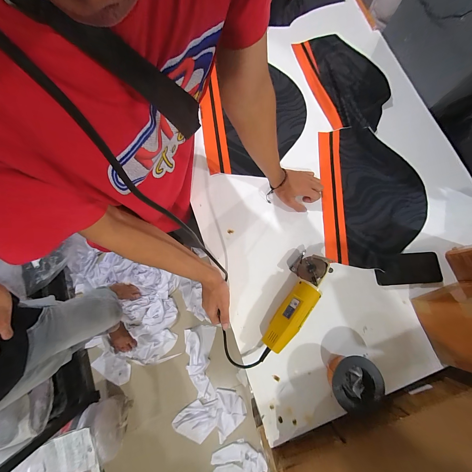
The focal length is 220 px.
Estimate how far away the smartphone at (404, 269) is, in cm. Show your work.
Edges: (375, 271), (440, 267)
Real size across the view ≈ 16.9 cm
Apparent size = √((440 - 375)² + (271 - 267)²) = 65 px
Depth = focal length × real size / apparent size = 220 × 16.9 / 65 = 57.2 cm
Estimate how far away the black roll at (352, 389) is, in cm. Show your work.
Edges: (355, 355), (355, 415)
Real size across the view ≈ 13.2 cm
Apparent size = 415 - 355 = 60 px
Depth = focal length × real size / apparent size = 220 × 13.2 / 60 = 48.4 cm
